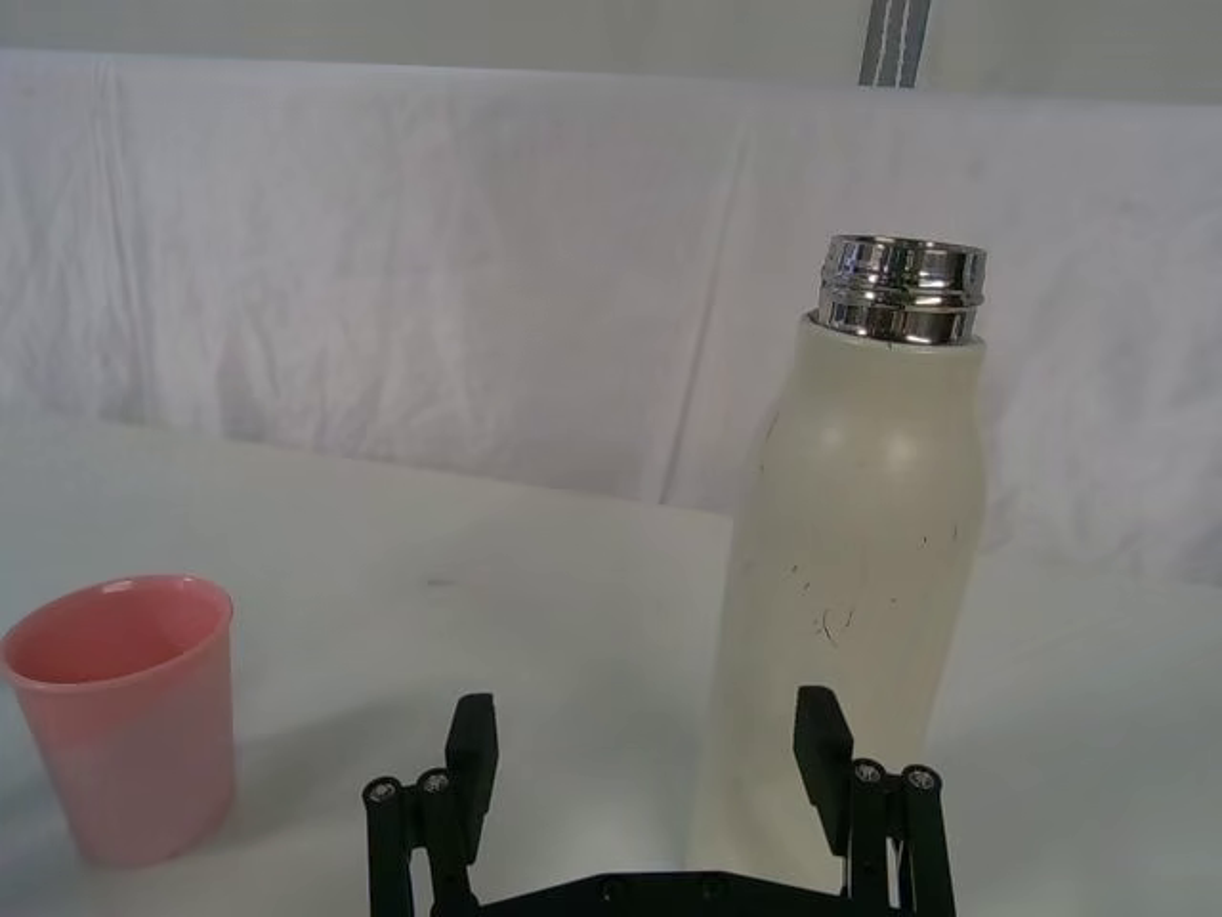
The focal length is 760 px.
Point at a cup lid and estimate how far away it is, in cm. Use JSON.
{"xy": [904, 293], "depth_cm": 17.5}
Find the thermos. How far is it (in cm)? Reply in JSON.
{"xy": [856, 591], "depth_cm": 19.4}
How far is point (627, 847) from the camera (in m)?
0.29
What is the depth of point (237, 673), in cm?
36.7
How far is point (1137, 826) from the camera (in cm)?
31.1
